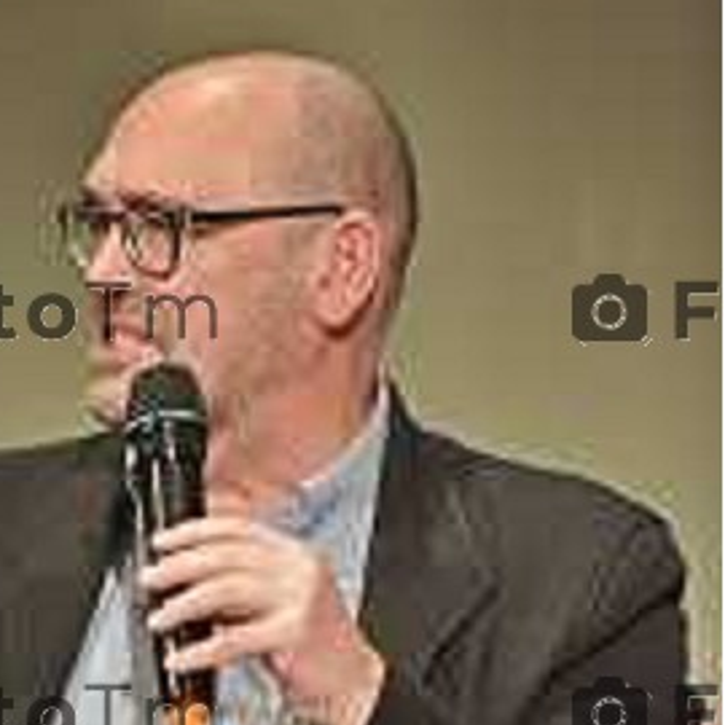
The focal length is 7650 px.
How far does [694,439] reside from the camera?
4768mm

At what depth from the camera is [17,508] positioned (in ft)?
16.7

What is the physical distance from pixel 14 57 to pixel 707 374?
593 millimetres

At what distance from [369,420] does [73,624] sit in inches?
9.5

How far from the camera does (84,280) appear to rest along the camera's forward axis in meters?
5.03

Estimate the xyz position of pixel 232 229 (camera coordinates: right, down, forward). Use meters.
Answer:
(-0.08, -0.09, 4.93)

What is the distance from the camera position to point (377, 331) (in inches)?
195

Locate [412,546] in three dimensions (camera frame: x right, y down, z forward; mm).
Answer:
(32, 119, 4934)

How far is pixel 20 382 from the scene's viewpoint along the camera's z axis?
5094 millimetres

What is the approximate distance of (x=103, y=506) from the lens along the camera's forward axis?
5004 mm

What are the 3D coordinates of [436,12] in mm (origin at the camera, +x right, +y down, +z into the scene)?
(47, -225, 4922)

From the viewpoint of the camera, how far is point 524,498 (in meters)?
4.94

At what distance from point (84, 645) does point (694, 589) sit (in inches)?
17.9

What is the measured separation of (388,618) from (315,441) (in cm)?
14

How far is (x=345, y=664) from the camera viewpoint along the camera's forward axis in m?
4.82

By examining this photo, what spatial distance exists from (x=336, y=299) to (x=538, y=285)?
135 mm

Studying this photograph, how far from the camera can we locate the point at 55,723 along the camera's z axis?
5005 mm

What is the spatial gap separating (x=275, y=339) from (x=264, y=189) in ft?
0.33
